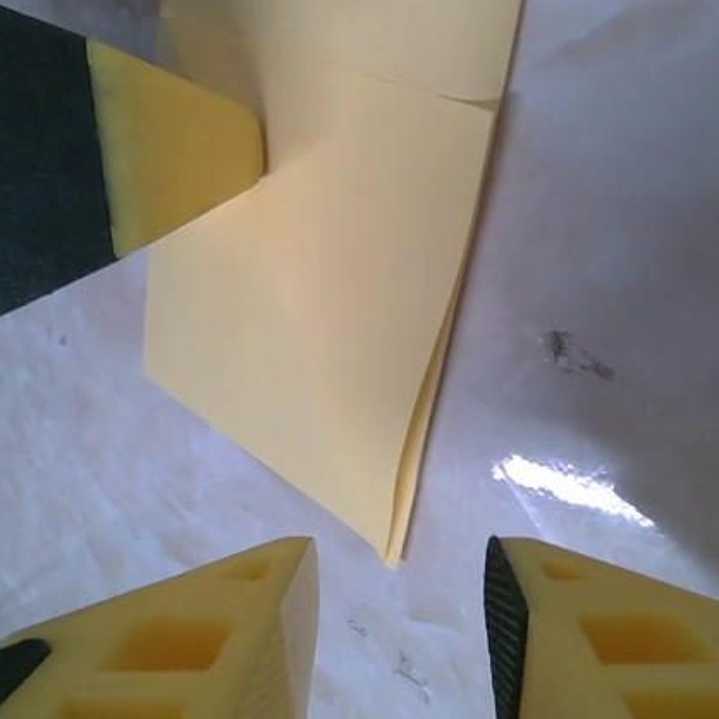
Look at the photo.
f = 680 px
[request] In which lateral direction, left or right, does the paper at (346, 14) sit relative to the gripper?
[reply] left
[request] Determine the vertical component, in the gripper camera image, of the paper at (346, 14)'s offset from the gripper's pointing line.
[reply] up by 6.8 cm
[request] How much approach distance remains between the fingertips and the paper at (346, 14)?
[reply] around 6.5 cm
